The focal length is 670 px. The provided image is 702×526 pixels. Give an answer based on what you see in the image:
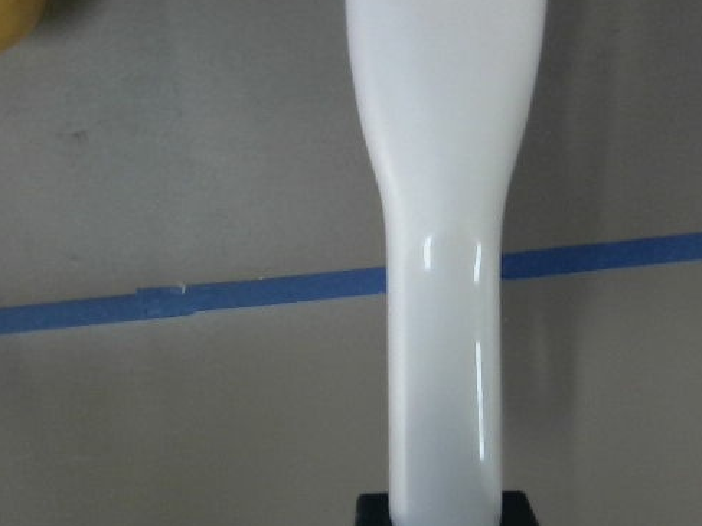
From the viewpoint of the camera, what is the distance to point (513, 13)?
0.406 feet

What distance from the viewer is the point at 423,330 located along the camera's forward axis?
130 millimetres

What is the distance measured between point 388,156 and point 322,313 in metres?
0.110

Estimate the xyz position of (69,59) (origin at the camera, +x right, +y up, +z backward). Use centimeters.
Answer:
(-8.3, 6.0, -20.5)

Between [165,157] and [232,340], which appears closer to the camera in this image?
[165,157]

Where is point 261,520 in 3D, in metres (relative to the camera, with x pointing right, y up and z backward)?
(-0.036, -0.104, -0.267)

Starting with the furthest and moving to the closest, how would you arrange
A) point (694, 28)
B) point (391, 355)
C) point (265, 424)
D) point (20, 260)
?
point (265, 424), point (20, 260), point (694, 28), point (391, 355)

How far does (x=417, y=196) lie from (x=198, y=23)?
0.354ft

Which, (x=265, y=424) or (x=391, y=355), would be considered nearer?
(x=391, y=355)

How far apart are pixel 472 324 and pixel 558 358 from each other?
0.123 metres

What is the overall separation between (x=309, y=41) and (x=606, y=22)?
3.49 inches

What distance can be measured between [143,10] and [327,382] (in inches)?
5.29

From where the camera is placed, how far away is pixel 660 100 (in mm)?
204

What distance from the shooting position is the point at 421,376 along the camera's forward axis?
0.130 meters

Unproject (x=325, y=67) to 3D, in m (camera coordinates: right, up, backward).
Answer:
(-0.008, 0.059, -0.203)

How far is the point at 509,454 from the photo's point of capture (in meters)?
0.253

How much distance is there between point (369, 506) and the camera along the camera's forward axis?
147 millimetres

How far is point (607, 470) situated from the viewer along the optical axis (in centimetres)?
25.5

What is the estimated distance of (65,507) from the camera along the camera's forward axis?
0.870 feet

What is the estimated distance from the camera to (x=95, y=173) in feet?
0.711

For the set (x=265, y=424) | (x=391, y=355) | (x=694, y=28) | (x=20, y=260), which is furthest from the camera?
(x=265, y=424)

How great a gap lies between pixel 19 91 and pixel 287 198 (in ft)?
0.278

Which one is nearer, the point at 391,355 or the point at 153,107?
the point at 391,355
